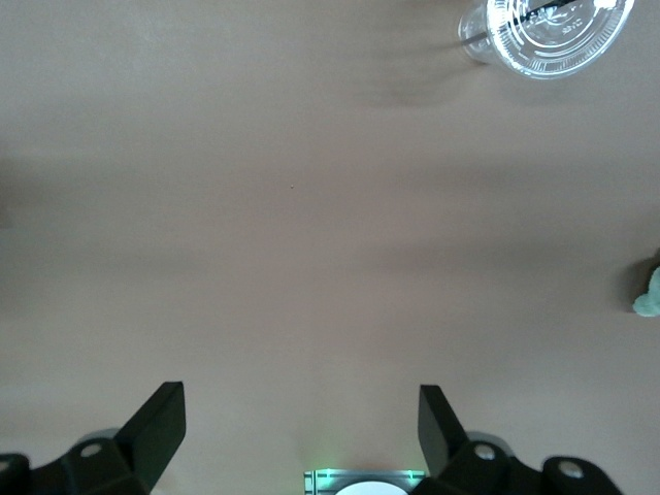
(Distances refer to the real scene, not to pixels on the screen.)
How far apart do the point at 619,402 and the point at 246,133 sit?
0.643 meters

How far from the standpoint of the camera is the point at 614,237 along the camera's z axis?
0.485m

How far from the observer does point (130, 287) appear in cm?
51.9

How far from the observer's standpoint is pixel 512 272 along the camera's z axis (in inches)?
19.88

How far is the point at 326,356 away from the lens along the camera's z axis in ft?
1.826

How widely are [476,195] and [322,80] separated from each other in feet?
0.719

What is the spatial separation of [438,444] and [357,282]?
0.393 metres

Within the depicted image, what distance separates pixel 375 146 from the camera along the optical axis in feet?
1.471

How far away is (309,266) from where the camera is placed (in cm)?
50.5

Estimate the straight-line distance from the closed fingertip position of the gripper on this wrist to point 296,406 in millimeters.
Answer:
465

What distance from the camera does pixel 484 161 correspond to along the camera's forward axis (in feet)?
1.487

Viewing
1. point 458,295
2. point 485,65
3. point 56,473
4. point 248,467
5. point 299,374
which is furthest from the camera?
point 248,467

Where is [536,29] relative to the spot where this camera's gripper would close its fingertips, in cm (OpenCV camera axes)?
(15.8, -21.9, 12.2)

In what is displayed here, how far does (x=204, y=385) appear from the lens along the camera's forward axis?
57.9 centimetres

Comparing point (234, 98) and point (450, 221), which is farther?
point (450, 221)

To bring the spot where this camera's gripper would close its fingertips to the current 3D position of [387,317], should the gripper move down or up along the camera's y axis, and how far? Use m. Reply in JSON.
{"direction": "down", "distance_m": 0.031}

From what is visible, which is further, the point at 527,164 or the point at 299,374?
the point at 299,374

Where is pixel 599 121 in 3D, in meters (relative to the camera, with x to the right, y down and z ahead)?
(0.294, -0.141, 0.435)

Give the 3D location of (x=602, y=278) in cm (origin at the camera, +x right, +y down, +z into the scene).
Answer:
(34.6, 3.8, 50.7)

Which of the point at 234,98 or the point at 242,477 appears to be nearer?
the point at 234,98

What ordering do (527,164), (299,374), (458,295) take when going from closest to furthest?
(527,164)
(458,295)
(299,374)

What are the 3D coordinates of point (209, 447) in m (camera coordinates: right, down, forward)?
(-0.194, 0.313, 0.627)

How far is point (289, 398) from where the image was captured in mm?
587

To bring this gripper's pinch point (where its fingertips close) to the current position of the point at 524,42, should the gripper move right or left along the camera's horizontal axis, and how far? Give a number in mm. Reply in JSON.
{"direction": "right", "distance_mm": 151}

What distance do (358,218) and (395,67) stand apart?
0.557ft

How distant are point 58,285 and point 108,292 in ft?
0.217

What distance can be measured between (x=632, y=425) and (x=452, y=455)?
0.677m
